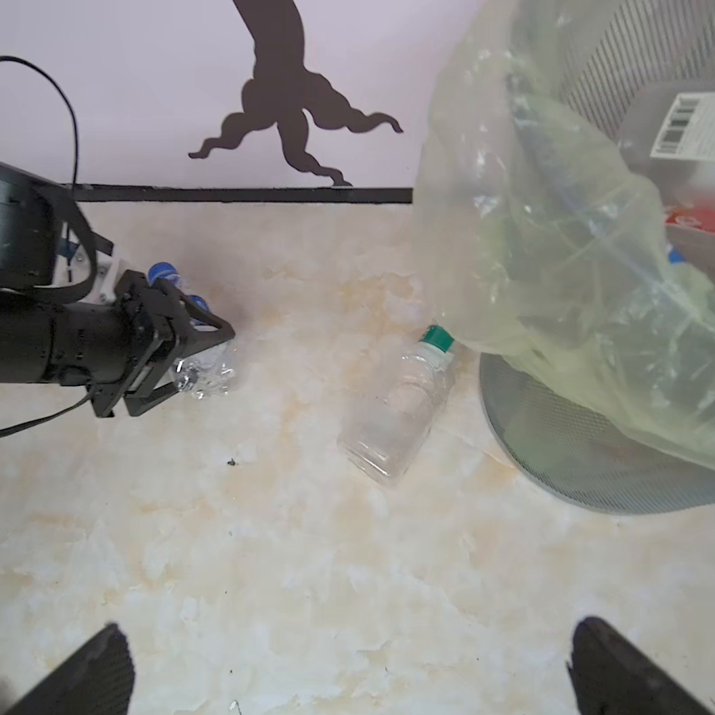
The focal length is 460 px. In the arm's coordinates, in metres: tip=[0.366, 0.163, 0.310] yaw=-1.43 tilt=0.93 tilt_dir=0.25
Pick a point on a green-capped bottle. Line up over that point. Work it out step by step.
Green-capped bottle: at (397, 408)
Going straight down, the gripper lands at: (398, 627)
Gap right in the picture ≈ 0.010 m
Gap up in the picture ≈ 0.167 m
Picture right, in the arm's axes = (cos(yaw), sin(yaw)) = (cos(-1.43), sin(-1.43)) = (0.140, -0.990)
Picture up, in the arm's axes = (-sin(yaw), cos(yaw)) = (0.990, 0.140)
Move = gap right · picture right + gap up · picture up = 0.010 · (0.140, -0.990) + 0.167 · (0.990, 0.140) = (0.167, 0.013) m
Goal = tip + move = (0.366, 0.163) + (0.167, 0.013) = (0.533, 0.176) m
Length of the move = √(0.167² + 0.013²) = 0.168 m
Already lined up (within 0.02 m)? 0.168 ≥ 0.02, so no
